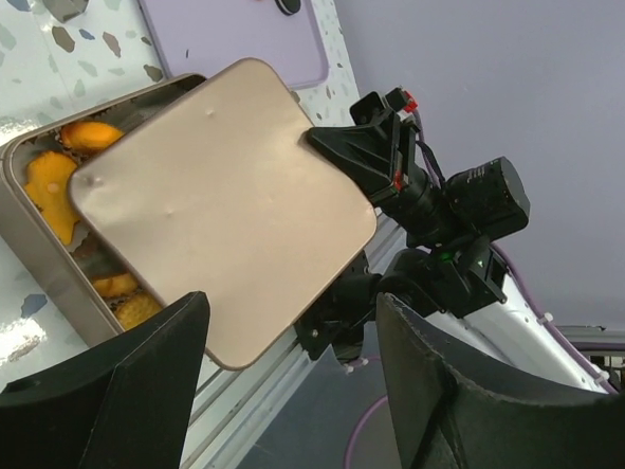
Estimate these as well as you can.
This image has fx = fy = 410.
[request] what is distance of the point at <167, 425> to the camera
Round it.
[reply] 10cm
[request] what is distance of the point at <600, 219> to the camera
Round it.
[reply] 65cm
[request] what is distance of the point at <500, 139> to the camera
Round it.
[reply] 67cm
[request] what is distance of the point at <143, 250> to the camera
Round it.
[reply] 27cm
